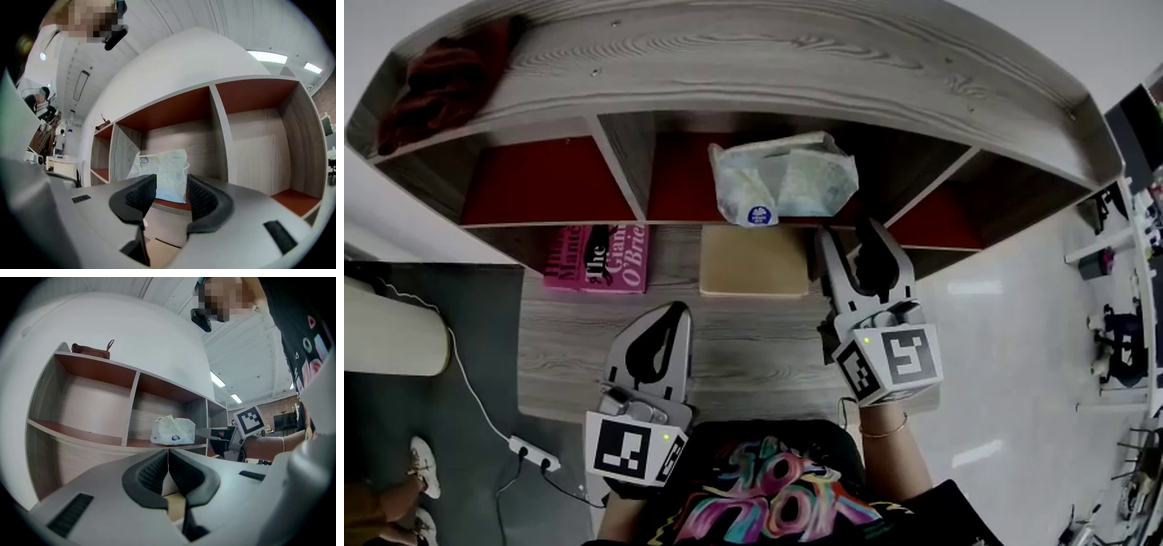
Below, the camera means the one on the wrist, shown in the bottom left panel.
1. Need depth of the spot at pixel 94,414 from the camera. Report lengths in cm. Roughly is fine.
Somewhere near 24 cm.
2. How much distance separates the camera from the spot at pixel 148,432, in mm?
Estimated at 336 mm.
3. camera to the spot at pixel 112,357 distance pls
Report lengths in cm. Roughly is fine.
The spot at pixel 112,357 sits about 30 cm away.
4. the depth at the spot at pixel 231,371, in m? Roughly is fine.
2.01 m.
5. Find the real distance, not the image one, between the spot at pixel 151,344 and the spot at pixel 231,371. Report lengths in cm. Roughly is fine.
Best guess: 279 cm.
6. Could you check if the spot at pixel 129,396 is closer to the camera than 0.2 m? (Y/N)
N.
